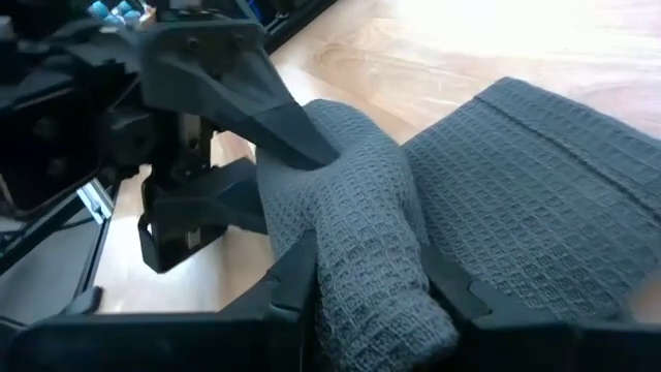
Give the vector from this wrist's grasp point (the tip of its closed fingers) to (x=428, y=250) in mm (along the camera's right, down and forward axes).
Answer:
(15, -2, -19)

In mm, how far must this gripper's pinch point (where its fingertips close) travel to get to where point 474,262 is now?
36

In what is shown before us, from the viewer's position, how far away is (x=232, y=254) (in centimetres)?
19.5

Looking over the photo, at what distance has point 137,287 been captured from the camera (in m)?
0.231

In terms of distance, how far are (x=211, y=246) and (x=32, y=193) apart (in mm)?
98

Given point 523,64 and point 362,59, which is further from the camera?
point 362,59

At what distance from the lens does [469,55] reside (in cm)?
19.1

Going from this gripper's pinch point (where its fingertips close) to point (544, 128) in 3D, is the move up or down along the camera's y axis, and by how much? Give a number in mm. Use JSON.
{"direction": "up", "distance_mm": 41}

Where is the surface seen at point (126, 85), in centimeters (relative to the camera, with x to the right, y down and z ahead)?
(-9.6, -4.7, 15.4)

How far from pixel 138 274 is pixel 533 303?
248 millimetres

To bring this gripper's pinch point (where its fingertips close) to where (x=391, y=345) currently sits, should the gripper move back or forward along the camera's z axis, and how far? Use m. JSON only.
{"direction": "back", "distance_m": 0.044}

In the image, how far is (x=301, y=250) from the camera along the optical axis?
0.088 meters

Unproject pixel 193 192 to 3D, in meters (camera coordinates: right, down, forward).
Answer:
(-0.073, 0.003, 0.176)

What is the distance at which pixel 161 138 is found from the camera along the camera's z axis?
17.1 cm

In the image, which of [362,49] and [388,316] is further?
[362,49]

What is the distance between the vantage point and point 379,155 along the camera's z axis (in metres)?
0.110

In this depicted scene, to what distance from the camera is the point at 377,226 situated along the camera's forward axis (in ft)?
0.277

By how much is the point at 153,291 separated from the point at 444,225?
0.192 meters

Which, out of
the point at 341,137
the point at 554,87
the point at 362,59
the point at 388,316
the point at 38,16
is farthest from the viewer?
the point at 362,59

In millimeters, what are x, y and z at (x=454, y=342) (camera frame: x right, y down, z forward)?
(23, 29, 63)

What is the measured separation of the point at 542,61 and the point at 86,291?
34.5 centimetres

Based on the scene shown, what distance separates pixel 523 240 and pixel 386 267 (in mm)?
57

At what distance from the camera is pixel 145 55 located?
0.427ft

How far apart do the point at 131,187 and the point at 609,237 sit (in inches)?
16.04

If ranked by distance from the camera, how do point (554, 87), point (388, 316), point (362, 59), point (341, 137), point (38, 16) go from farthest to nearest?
1. point (362, 59)
2. point (38, 16)
3. point (554, 87)
4. point (341, 137)
5. point (388, 316)

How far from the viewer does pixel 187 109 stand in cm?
14.4
